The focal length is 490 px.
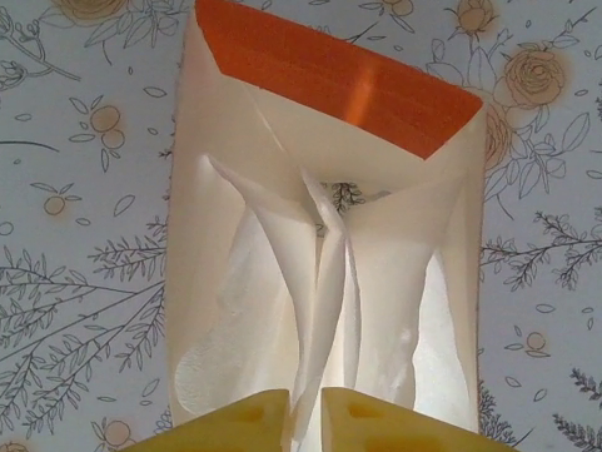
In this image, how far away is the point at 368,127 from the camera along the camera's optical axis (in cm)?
8.7

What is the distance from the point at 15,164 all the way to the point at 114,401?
4.29 inches

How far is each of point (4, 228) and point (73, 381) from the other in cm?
7.1

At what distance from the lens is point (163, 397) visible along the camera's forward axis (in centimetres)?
19.8

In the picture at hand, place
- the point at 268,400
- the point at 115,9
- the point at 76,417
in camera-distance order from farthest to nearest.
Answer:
1. the point at 115,9
2. the point at 76,417
3. the point at 268,400

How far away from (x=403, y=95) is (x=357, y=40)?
0.155 metres

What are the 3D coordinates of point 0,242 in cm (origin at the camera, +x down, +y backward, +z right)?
(0.7, -20.4, -12.7)

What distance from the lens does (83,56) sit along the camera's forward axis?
0.705 ft

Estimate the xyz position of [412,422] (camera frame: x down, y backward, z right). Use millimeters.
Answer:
(30, -75, 17)

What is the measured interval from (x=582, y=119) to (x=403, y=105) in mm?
177

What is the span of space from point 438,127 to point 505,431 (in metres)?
0.168

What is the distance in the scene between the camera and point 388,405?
0.081 metres

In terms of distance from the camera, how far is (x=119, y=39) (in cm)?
21.6

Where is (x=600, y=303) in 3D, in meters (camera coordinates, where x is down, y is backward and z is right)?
(0.033, -0.205, 0.127)

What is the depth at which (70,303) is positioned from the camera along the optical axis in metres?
0.202

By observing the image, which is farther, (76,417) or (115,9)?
(115,9)

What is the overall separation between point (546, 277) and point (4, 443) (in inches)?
9.18

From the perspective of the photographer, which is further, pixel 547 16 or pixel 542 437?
pixel 547 16

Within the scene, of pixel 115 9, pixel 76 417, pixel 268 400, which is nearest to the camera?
pixel 268 400

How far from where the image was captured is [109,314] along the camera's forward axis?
0.201 metres

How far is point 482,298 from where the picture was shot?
0.205 m

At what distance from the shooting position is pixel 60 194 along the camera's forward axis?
8.16 inches

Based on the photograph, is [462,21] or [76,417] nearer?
[76,417]
